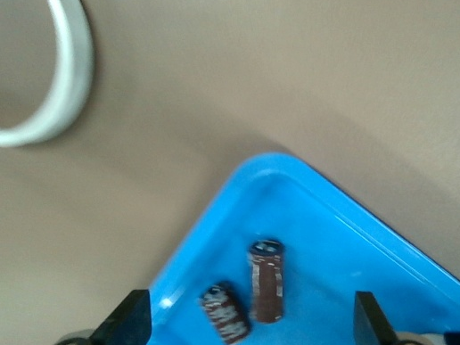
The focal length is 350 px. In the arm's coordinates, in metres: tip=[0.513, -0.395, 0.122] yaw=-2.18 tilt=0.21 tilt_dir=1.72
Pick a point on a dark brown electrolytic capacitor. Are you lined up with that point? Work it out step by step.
Dark brown electrolytic capacitor: pixel (220, 304)
Spot straight below the gripper: (283, 221)
Error right in the picture ≈ -0.050 m
Error up in the picture ≈ -0.065 m
Picture right, in the arm's axes = (cos(yaw), sin(yaw)) = (cos(-2.18), sin(-2.18)) = (-0.572, -0.820)
Picture up, in the arm's axes = (-sin(yaw), cos(yaw)) = (0.820, -0.572)
Move = error right × picture right + error up × picture up = -0.050 × (-0.572, -0.820) + (-0.065) × (0.820, -0.572) = (-0.025, 0.078) m
New position = tip + move = (0.513, -0.395) + (-0.025, 0.078) = (0.488, -0.317) m
Distance to move = √((-0.025)² + 0.078²) = 0.082 m
Lined up (within 0.02 m)? 0.082 ≥ 0.02, so no
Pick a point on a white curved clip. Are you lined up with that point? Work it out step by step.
White curved clip: pixel (66, 97)
Spot straight below the gripper: (283, 221)
Error right in the picture ≈ -0.165 m
Error up in the picture ≈ 0.102 m
Picture right, in the arm's axes = (cos(yaw), sin(yaw)) = (cos(-2.18), sin(-2.18)) = (-0.572, -0.820)
Picture up, in the arm's axes = (-sin(yaw), cos(yaw)) = (0.820, -0.572)
Move = error right × picture right + error up × picture up = -0.165 × (-0.572, -0.820) + 0.102 × (0.820, -0.572) = (0.178, 0.077) m
New position = tip + move = (0.513, -0.395) + (0.178, 0.077) = (0.691, -0.318) m
Distance to move = √(0.178² + 0.077²) = 0.194 m
Lined up (within 0.02 m)? 0.194 ≥ 0.02, so no
